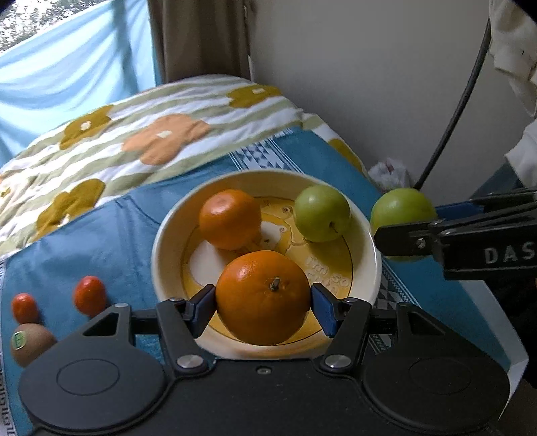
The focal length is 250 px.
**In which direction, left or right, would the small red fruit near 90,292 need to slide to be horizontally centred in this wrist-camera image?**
Right

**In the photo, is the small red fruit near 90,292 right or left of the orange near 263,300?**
Left

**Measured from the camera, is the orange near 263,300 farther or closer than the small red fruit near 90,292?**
Closer

